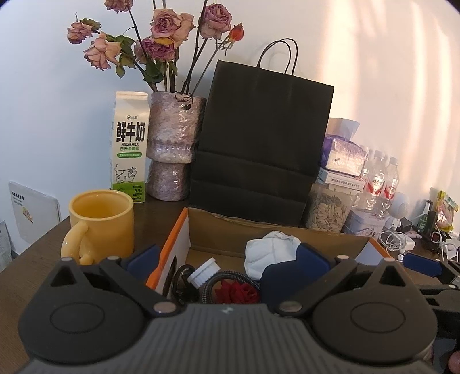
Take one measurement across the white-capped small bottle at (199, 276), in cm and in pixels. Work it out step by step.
Actual size ≈ 3.7 cm
Edge pixels: (191, 284), (216, 262)
Apparent size = √((216 - 191)² + (284 - 262)²) = 33 px
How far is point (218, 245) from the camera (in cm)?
32.8
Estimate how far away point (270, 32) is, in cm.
43.6
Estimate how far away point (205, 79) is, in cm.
47.9
